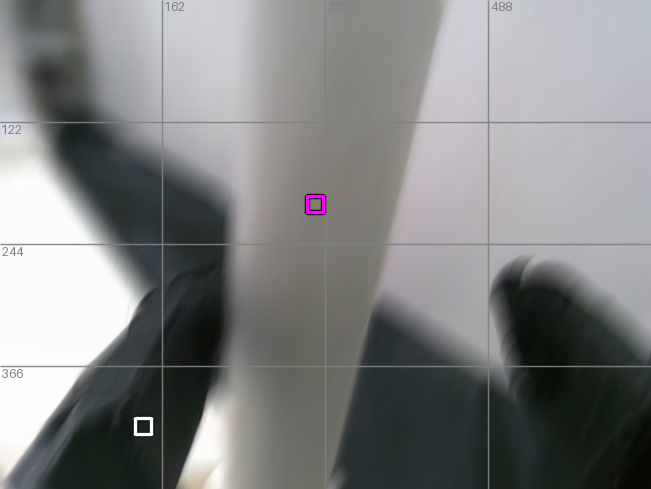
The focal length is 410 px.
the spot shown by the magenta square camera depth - 7 centimetres
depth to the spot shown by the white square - 6 centimetres
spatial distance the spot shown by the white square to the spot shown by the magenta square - 4 centimetres
